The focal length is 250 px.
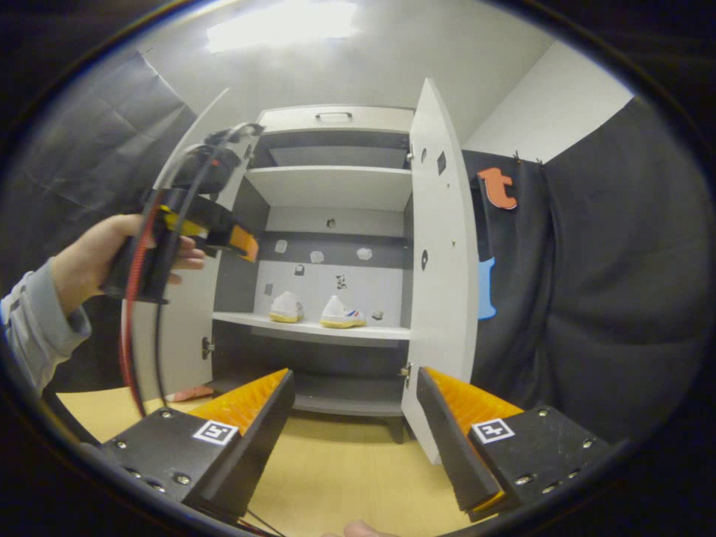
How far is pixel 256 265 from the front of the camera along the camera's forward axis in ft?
2.576

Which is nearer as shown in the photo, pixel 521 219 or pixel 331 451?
pixel 331 451

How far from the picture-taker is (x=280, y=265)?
2.630 ft

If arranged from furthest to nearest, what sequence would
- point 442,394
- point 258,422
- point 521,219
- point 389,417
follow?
point 521,219 > point 389,417 > point 442,394 > point 258,422

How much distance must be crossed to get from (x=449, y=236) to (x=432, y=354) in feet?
0.644

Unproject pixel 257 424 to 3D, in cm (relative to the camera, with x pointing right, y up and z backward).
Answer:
(-4.4, -7.7, -7.6)

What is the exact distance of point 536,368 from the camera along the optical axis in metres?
0.836

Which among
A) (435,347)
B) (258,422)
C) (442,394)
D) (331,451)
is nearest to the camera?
(258,422)

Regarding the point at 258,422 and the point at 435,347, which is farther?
the point at 435,347

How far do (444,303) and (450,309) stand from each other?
0.024 metres

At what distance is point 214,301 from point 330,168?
50.0 centimetres

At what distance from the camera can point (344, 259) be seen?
2.631 ft

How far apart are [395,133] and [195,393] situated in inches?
42.42

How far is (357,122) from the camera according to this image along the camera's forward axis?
1.972 ft

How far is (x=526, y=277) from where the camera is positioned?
889mm

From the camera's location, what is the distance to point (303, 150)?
2.316 feet

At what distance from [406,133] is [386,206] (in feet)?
0.980

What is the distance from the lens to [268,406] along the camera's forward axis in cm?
9.3

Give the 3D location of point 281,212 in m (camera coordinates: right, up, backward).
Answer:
(-0.287, 0.242, -0.843)

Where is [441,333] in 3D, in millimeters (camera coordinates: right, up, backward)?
(116, -102, -306)

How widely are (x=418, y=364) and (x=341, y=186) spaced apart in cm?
57.9

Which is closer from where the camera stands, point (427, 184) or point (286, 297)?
point (427, 184)

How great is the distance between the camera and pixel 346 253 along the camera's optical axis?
806 mm
